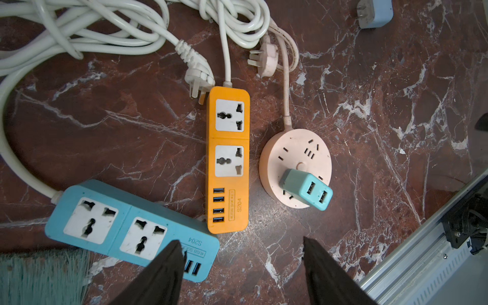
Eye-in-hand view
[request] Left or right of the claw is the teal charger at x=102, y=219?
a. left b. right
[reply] a
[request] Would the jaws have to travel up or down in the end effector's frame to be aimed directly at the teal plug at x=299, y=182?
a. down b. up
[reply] a
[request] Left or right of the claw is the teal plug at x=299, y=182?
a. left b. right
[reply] b
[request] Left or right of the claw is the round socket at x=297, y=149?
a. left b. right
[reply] b
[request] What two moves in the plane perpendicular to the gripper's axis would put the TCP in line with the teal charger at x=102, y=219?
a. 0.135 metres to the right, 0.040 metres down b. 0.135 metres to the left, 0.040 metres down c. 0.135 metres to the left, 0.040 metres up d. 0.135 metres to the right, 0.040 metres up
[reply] b
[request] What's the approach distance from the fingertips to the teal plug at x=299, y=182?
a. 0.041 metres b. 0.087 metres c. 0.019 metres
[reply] b
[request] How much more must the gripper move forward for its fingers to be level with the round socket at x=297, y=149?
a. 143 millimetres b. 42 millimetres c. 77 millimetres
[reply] a
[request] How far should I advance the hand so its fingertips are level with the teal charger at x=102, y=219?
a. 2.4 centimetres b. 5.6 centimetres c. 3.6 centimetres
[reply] b
